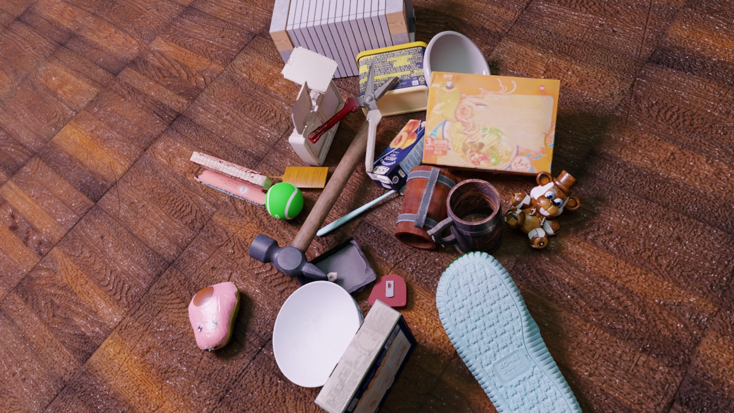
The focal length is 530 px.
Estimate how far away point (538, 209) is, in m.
0.746
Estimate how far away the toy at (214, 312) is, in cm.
83.3
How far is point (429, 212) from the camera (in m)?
0.766
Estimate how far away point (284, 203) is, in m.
0.869
